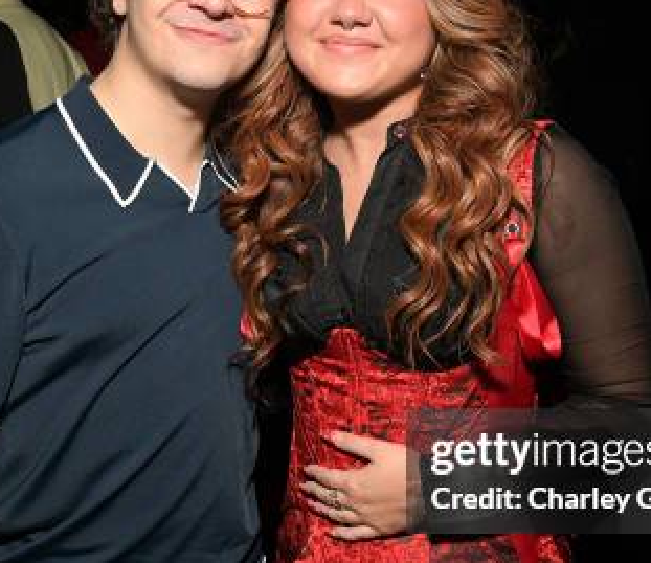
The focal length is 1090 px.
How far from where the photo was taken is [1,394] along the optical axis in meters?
1.38

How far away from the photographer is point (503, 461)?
1.70m

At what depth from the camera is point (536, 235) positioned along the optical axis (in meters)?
1.62

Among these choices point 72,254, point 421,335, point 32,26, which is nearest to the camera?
point 72,254

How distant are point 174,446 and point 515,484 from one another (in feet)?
1.80

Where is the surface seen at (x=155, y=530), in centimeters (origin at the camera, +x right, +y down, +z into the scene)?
(-24, 35, 151)

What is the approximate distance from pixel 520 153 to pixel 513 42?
0.75ft

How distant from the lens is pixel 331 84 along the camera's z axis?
1.68 metres

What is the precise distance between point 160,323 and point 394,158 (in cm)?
50

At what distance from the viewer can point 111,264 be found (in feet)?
4.66

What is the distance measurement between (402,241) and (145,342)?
45 centimetres

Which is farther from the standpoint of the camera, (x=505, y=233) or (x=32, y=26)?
(x=32, y=26)

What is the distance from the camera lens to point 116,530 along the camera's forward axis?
148 cm

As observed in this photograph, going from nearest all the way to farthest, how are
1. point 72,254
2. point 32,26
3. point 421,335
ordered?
1. point 72,254
2. point 421,335
3. point 32,26

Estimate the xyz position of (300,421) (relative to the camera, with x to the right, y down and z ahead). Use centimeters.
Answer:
(-4, 23, 176)

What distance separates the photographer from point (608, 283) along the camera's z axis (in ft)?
5.32

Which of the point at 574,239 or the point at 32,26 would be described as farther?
the point at 32,26

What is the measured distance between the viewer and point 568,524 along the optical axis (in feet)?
5.72

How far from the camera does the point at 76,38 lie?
4629 mm

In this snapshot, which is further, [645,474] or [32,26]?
[32,26]

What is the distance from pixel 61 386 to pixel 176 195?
31cm

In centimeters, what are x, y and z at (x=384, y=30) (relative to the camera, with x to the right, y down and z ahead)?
(9, -38, 167)

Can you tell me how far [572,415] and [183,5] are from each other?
85cm
